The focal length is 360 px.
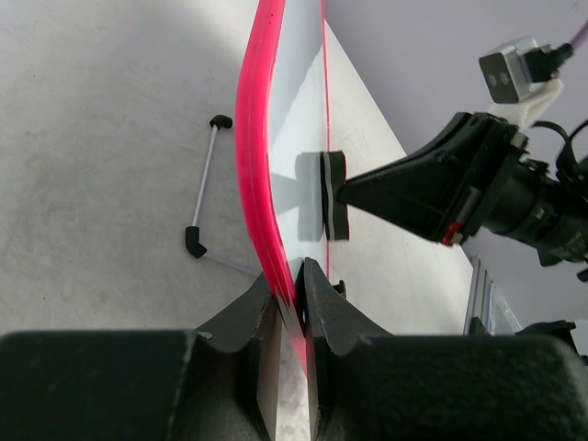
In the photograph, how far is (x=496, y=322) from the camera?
0.734m

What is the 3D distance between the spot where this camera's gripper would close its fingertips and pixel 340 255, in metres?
0.283

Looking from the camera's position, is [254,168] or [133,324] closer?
[254,168]

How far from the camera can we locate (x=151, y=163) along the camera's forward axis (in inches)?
11.30

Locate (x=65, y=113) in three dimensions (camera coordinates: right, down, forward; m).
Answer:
(-0.162, -0.079, 0.251)

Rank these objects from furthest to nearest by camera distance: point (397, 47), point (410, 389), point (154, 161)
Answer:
1. point (397, 47)
2. point (154, 161)
3. point (410, 389)

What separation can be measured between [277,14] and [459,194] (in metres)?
0.211

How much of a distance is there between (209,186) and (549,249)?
286mm

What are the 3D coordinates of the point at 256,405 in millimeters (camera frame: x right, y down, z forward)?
(-7, 32, 63)

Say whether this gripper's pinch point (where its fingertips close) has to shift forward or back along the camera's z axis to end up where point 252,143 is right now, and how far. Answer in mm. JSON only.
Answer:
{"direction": "back", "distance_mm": 67}

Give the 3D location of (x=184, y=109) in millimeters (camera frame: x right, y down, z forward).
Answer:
(-104, -109, 335)

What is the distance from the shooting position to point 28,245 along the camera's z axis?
0.206 meters

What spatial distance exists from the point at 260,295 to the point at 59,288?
16.7 centimetres

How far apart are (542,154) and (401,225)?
554 mm

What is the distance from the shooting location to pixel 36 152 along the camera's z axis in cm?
22.8

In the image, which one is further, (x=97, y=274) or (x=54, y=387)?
(x=97, y=274)

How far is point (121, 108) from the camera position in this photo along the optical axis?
0.937 ft

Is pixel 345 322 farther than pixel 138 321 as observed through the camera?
No

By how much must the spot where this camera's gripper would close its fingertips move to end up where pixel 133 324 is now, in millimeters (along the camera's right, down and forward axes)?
(-103, 46, 81)

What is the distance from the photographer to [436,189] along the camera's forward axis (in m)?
0.272

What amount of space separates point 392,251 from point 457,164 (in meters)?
0.282

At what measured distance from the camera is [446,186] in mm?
270

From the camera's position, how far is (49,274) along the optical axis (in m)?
0.208

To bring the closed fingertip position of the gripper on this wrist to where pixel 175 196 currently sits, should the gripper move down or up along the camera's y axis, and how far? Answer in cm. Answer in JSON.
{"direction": "up", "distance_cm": 4.1}

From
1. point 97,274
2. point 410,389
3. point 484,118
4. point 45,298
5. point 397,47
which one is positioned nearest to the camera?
point 410,389

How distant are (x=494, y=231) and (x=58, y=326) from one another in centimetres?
31.2

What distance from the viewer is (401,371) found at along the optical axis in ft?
0.106
